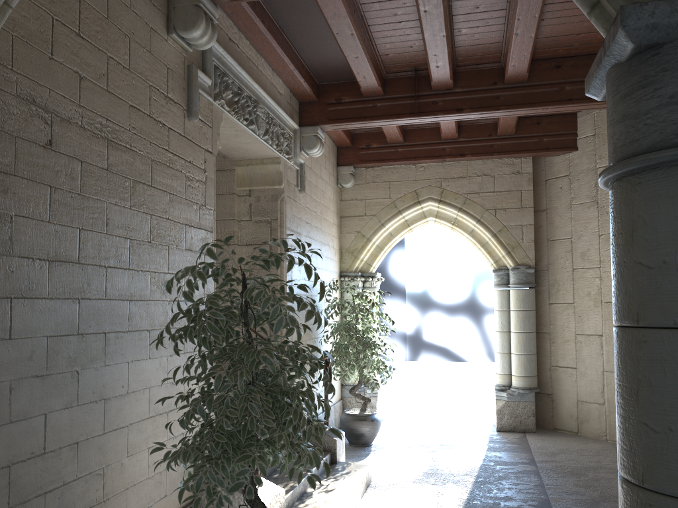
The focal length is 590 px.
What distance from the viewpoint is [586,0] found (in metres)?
0.92

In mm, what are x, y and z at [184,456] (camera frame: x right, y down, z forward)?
(-553, 626, 2098)

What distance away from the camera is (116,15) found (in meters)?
2.53

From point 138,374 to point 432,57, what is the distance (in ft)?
10.1

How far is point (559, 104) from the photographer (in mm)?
4711

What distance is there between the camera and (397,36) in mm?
4344

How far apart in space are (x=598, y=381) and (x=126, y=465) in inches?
189

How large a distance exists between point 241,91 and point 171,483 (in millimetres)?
2435

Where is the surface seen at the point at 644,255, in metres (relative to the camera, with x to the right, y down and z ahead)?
(0.44, -0.04, 0.85)

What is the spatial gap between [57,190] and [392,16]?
2793 millimetres

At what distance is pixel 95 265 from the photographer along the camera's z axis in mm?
2365

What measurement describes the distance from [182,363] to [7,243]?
1287 millimetres

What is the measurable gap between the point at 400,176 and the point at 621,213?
5.83 metres

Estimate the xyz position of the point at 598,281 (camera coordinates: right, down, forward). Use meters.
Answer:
(2.59, 0.00, 5.85)

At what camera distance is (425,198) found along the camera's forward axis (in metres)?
6.55

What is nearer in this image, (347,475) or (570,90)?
(347,475)

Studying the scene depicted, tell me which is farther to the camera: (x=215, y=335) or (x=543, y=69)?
(x=543, y=69)

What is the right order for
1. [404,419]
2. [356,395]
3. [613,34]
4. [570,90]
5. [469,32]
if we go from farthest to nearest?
1. [404,419]
2. [356,395]
3. [570,90]
4. [469,32]
5. [613,34]

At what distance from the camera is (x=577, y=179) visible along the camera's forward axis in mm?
6079

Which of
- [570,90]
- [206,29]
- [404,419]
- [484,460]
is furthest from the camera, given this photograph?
[404,419]

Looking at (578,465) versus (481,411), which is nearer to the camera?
(578,465)

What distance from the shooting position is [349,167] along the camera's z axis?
260 inches

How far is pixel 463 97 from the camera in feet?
16.0
